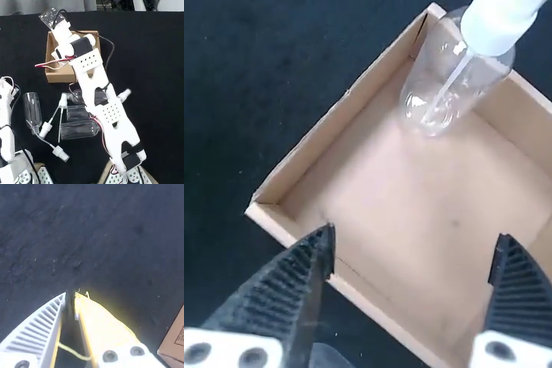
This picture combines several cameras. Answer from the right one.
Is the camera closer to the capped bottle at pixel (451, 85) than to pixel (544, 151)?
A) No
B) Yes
B
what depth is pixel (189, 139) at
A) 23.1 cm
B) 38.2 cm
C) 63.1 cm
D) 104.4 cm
A
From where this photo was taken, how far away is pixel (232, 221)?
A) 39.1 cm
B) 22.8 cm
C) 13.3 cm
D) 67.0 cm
B
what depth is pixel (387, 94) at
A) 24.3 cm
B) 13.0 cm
A
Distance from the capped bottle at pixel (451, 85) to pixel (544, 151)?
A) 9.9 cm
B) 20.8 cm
A
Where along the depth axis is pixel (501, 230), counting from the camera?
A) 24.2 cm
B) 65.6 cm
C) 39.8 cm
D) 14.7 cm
A
